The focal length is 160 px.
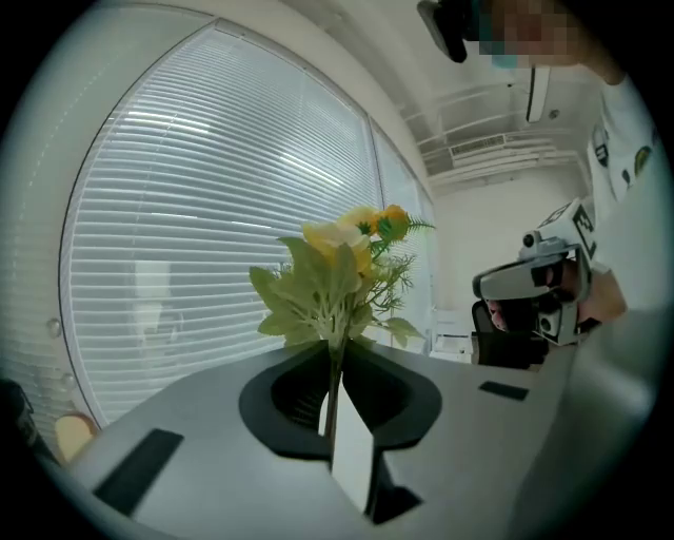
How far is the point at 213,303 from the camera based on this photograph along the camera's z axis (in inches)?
10.53

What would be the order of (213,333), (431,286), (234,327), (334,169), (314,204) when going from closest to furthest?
(213,333), (234,327), (314,204), (334,169), (431,286)

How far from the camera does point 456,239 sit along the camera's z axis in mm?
2281

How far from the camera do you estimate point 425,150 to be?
2.22 metres

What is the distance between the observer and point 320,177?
0.51m

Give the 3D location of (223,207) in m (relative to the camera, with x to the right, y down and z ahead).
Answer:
(-0.244, -0.129, 0.293)

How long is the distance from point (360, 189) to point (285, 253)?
494mm

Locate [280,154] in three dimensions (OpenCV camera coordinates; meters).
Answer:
(-0.164, -0.334, 0.401)

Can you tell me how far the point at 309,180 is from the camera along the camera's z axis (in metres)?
0.48

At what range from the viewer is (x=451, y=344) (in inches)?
52.08

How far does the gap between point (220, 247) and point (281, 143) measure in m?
0.37

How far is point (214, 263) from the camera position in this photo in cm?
27.6

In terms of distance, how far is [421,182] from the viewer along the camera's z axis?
1789mm

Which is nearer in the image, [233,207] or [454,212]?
[233,207]

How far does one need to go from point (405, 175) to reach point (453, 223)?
1716 mm

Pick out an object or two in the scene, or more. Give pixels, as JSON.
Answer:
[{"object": "flowers", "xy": [342, 265]}]

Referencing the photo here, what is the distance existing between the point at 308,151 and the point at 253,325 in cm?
56.6

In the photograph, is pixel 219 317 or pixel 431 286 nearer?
pixel 219 317
